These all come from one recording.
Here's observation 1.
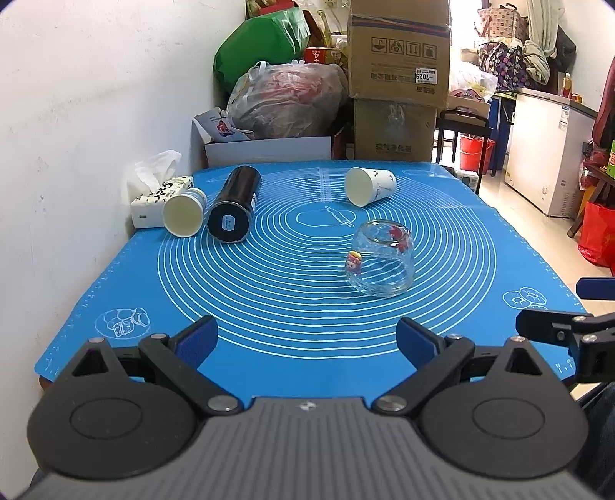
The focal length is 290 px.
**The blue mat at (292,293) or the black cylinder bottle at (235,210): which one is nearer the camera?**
The blue mat.

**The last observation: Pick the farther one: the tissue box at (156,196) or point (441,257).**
The tissue box at (156,196).

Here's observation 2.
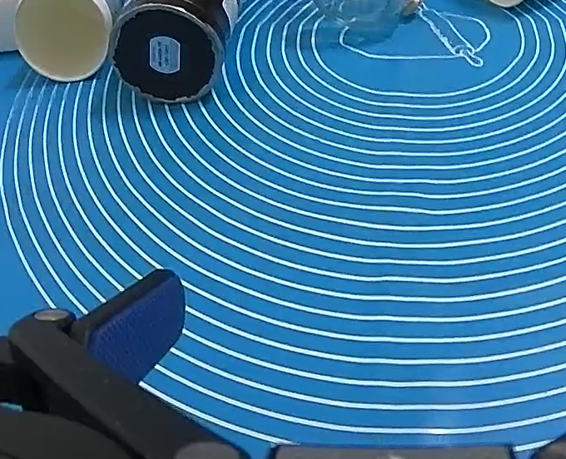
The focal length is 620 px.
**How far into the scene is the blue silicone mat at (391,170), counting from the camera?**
Roughly 12.0 inches.

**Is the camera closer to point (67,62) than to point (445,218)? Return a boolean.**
False

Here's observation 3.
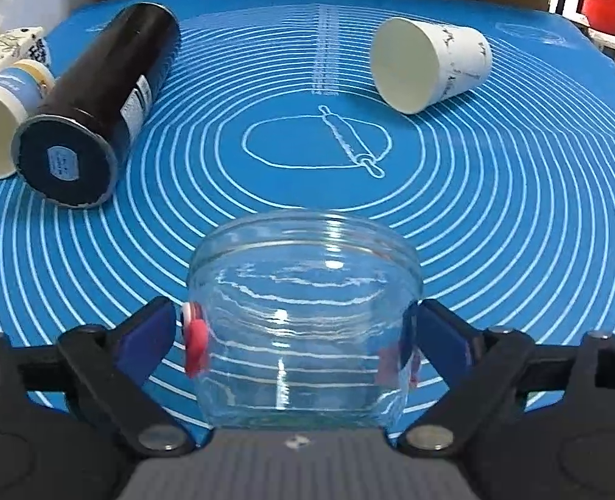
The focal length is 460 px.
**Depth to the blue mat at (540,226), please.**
Roughly 9.5 inches.

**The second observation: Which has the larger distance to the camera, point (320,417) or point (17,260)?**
Point (17,260).

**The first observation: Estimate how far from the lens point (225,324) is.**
Roughly 11.0 inches.

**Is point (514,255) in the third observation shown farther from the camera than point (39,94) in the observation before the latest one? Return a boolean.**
False

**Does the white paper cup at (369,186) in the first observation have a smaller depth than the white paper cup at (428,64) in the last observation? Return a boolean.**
False

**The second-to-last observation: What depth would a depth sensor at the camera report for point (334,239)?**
Roughly 11.1 inches.

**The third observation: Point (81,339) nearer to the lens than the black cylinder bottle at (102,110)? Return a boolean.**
True

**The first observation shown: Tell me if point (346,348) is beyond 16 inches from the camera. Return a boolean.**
False

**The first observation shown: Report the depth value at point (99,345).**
Roughly 2.9 inches.

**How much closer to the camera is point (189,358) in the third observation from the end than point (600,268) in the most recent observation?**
4.5 inches.

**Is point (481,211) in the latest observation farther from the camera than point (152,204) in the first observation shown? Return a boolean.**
False

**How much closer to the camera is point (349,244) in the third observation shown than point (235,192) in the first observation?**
11.2 inches.

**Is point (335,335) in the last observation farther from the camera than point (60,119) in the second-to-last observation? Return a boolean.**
False

